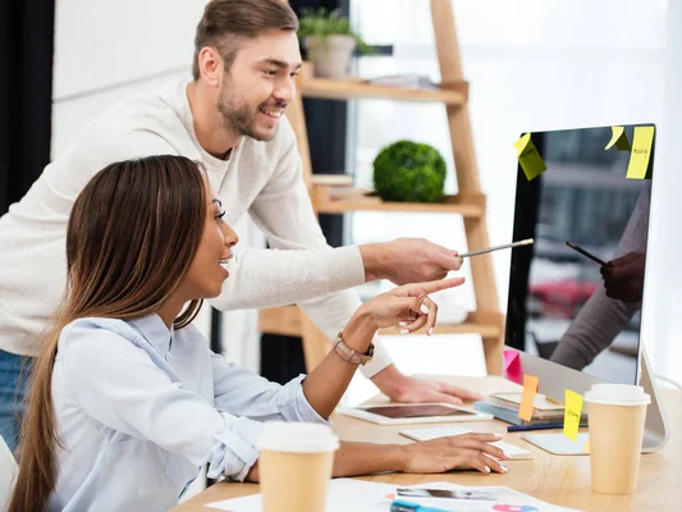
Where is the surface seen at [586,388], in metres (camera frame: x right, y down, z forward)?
(0.38, 0.21, 1.56)

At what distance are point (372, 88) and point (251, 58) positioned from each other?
1194 mm

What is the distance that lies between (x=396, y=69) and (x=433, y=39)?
179mm

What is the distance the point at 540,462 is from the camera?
1470mm

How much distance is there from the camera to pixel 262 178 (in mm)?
2146

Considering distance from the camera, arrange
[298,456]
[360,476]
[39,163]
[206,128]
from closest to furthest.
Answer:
[298,456] < [360,476] < [206,128] < [39,163]

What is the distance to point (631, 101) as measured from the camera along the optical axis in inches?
130

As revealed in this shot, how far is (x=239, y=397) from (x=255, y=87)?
0.79 metres

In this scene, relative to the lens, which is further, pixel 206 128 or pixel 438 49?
pixel 438 49

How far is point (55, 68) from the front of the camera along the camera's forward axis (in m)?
3.05

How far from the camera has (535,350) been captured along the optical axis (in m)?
1.75

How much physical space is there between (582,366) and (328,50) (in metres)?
1.97

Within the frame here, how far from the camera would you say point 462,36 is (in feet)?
12.0

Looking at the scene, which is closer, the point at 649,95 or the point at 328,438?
the point at 328,438

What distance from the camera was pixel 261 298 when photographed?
1.89m

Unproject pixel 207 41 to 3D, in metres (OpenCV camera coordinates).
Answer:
(-0.29, -0.46, 2.17)

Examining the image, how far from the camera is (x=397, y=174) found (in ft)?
10.8

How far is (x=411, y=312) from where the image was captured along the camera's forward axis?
1.52m

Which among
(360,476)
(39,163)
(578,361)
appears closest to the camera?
(360,476)

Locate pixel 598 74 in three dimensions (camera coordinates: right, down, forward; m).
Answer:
(0.87, -0.61, 3.38)

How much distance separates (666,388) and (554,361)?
51 centimetres

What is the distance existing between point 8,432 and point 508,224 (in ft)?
7.04

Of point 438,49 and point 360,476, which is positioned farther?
point 438,49
